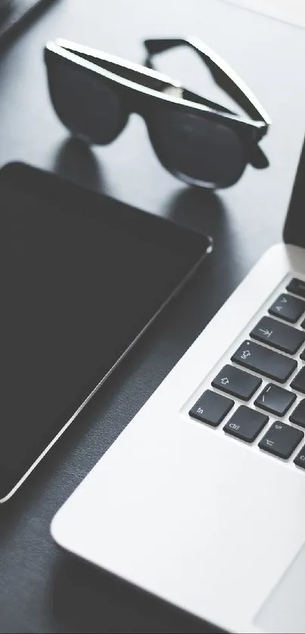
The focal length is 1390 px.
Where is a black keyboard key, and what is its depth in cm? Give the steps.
Pixel: (264, 361)
Edges: (236, 351), (292, 372)
Size in pixels = √((292 - 236)² + (372 - 351)²) = 60 px
Real size ≈ 2.9 cm
Distance = focal length · real size / size in pixels = 1390 · 2.9 / 60 = 67.2 cm
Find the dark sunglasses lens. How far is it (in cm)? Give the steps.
Pixel: (197, 148)
Edges: (149, 121), (241, 173)
Size in pixels = √((241 - 149)² + (173 - 121)²) = 106 px
Real size ≈ 5.9 cm
Distance = focal length · real size / size in pixels = 1390 · 5.9 / 106 = 77.4 cm
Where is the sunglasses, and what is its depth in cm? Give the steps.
Pixel: (161, 106)
Edges: (46, 66), (267, 161)
Size in pixels = √((267 - 46)² + (161 - 66)²) = 241 px
Real size ≈ 13.5 cm
Distance = focal length · real size / size in pixels = 1390 · 13.5 / 241 = 77.9 cm
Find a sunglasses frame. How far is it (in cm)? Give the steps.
Pixel: (167, 88)
Edges: (46, 44), (270, 121)
Size in pixels = √((270 - 46)² + (121 - 44)²) = 237 px
Real size ≈ 13.4 cm
Distance = focal length · real size / size in pixels = 1390 · 13.4 / 237 = 78.6 cm
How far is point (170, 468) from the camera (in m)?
0.630
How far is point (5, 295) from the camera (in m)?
0.700
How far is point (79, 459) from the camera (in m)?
0.648
